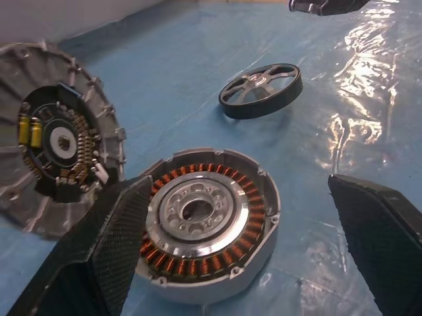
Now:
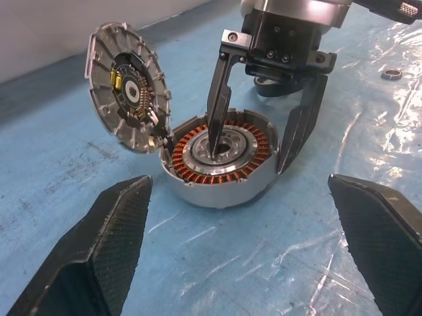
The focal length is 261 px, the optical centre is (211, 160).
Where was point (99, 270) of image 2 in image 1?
on the gripper
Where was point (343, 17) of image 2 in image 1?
moved
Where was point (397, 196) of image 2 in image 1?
on the gripper
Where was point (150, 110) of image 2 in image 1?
[94, 163]
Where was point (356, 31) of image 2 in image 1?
[314, 39]
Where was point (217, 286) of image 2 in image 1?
out of view
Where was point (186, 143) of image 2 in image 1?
[151, 198]
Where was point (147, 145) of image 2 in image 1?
hidden
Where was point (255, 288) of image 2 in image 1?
out of view
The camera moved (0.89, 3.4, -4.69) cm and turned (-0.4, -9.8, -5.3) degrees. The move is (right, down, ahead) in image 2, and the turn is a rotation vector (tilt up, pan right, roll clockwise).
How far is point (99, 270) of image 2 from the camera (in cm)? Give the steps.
In image 1: it moves with the camera, so can't triangulate
Depth by eye ≈ 6.2 cm
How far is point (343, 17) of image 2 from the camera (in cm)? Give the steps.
In image 1: it moved, so can't triangulate
Depth by eye ≈ 14.7 cm
